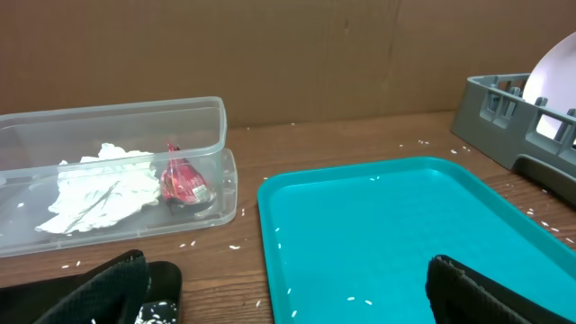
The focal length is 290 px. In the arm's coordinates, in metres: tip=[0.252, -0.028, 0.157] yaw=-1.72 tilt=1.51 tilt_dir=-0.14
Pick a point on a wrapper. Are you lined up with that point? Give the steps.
Wrapper: pixel (184, 184)
Going straight down, the gripper lands: below the image
Offset right in the image ≈ -0.119 m
Offset up in the image ≈ 0.208 m
Image right, in the arm's axes = (cos(yaw), sin(yaw)) = (cos(-1.72), sin(-1.72)) = (-0.149, -0.989)
Image up, in the arm's axes = (-sin(yaw), cos(yaw)) = (0.989, -0.149)
Move = offset right × image right + offset up × image up = -0.119 × (-0.149, -0.989) + 0.208 × (0.989, -0.149) = (0.223, 0.087) m
New position = tip + move = (0.252, -0.028) + (0.223, 0.087) = (0.475, 0.059) m
Length of the move = √(0.223² + 0.087²) = 0.239 m
Lined up (within 0.02 m)? 0.239 ≥ 0.02, so no
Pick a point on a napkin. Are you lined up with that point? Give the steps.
Napkin: pixel (94, 187)
Going straight down, the gripper lands: below the image
Offset right in the image ≈ -0.214 m
Offset up in the image ≈ 0.195 m
Image right, in the arm's axes = (cos(yaw), sin(yaw)) = (cos(-1.72), sin(-1.72)) = (-0.149, -0.989)
Image up, in the arm's axes = (-sin(yaw), cos(yaw)) = (0.989, -0.149)
Move = offset right × image right + offset up × image up = -0.214 × (-0.149, -0.989) + 0.195 × (0.989, -0.149) = (0.225, 0.183) m
New position = tip + move = (0.252, -0.028) + (0.225, 0.183) = (0.477, 0.155) m
Length of the move = √(0.225² + 0.183²) = 0.290 m
Lined up (within 0.02 m)? 0.290 ≥ 0.02, so no
